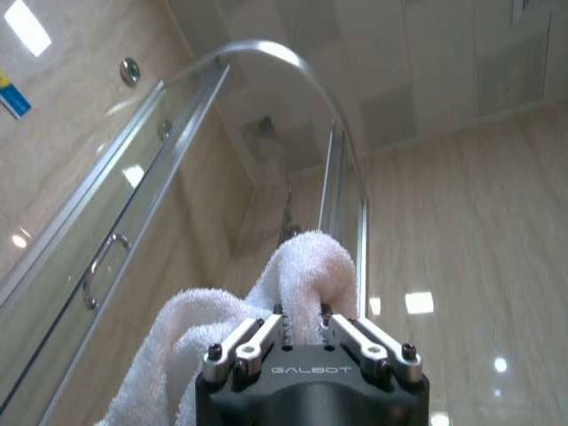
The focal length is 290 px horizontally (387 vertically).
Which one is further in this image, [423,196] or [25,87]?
[423,196]

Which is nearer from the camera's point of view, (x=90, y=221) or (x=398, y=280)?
(x=90, y=221)

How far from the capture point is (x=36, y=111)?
3.398 ft

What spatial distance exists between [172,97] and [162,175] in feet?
2.507

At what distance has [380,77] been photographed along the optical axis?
1.664 metres

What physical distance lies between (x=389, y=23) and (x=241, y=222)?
4.288 feet

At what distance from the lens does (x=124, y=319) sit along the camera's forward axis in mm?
1236

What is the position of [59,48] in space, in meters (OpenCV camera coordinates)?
(-0.917, -0.516, 1.130)

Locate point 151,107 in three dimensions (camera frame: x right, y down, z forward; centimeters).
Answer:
(-70.7, -43.5, 146.4)

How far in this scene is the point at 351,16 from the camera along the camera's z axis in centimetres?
152.0

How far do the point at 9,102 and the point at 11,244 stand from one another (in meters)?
0.366

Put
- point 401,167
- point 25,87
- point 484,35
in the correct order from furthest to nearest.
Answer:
point 401,167
point 484,35
point 25,87

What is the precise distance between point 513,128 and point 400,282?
94.7 cm

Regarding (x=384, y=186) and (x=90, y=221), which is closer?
(x=90, y=221)

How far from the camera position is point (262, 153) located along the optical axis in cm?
181.4

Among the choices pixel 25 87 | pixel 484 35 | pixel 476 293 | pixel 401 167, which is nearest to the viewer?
pixel 25 87

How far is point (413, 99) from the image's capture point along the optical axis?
169.4cm

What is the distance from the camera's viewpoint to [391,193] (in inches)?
66.28

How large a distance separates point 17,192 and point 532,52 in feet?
7.484

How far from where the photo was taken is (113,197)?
1.208 metres

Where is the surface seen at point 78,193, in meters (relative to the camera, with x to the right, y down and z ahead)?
(-0.820, -0.081, 1.107)

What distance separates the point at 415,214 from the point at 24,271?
5.453 feet

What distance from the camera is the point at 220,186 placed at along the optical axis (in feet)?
6.325
